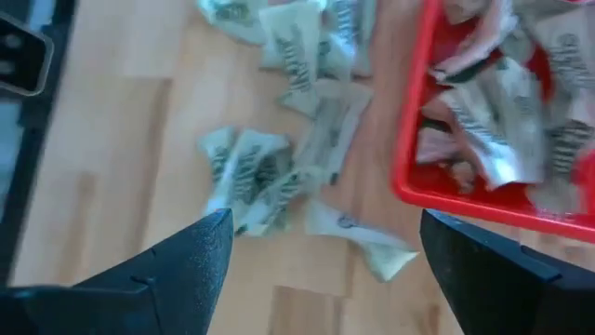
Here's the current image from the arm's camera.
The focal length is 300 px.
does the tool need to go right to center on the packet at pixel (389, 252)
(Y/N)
Y
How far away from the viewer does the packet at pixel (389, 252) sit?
162 millimeters
